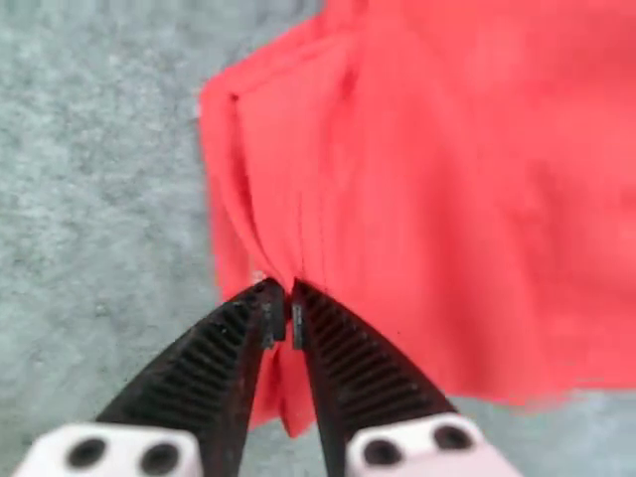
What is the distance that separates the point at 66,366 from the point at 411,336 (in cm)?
11.4

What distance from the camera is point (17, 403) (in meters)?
0.151

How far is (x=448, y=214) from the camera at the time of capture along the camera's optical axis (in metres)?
0.134

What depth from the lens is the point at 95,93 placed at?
0.115 meters

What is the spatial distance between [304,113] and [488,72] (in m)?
0.051

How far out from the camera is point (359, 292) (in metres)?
0.142

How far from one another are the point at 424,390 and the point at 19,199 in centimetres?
11.5

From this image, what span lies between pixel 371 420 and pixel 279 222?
0.211 ft

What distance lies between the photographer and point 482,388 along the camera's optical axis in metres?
0.155

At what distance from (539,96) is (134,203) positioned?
118 mm

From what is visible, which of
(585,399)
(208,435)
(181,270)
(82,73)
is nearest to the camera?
(208,435)

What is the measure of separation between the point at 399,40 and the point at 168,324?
0.361ft

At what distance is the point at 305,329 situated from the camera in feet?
0.373

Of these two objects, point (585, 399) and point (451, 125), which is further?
point (585, 399)

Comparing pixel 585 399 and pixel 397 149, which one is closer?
pixel 397 149

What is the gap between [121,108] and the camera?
0.383 feet

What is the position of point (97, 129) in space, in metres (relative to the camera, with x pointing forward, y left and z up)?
(0.118, 0.056, 0.027)

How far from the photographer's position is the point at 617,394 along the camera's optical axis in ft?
0.602

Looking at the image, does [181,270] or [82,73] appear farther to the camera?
[181,270]

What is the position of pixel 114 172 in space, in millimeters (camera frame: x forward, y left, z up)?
(124, 54, 17)

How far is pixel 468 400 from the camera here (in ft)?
0.576

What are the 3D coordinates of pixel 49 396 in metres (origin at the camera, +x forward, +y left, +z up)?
(0.152, 0.089, -0.055)

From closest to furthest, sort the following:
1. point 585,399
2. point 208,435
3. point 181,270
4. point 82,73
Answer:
point 208,435, point 82,73, point 181,270, point 585,399
